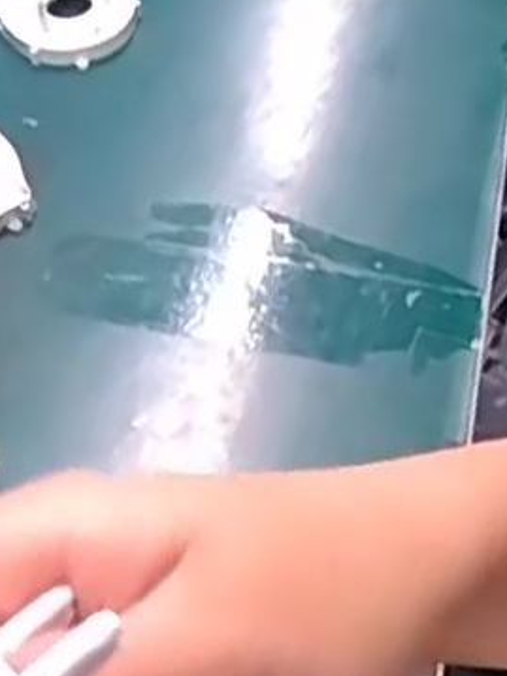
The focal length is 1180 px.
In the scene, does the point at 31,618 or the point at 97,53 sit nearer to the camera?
the point at 31,618

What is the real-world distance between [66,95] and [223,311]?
0.496 ft

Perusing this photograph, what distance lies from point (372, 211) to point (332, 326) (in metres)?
0.064

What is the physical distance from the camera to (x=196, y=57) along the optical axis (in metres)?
0.556

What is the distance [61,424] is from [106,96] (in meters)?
0.177

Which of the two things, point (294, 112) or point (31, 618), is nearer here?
point (31, 618)

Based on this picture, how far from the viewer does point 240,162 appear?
20.34 inches

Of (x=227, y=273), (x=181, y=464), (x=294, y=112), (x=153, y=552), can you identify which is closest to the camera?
(x=153, y=552)

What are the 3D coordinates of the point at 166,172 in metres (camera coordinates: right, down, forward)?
(-0.038, -0.072, 0.509)

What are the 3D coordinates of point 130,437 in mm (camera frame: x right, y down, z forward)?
(-45, 36, 434)

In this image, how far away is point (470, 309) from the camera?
46.7 centimetres

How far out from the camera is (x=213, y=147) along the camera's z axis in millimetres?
524

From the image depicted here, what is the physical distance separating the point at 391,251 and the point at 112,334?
118 millimetres

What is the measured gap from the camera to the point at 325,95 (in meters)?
0.536

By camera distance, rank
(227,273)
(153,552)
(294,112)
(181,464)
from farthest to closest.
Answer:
(294,112) > (227,273) > (181,464) > (153,552)

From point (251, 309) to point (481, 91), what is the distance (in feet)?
0.570

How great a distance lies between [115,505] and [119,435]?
22.5 centimetres

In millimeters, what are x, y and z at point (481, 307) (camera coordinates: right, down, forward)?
(88, -12, 468)

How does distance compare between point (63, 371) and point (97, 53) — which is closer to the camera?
point (63, 371)

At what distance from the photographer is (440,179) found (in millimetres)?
519

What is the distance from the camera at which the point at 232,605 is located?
20.5 cm

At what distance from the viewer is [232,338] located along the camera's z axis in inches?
17.97

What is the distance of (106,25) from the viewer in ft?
1.806
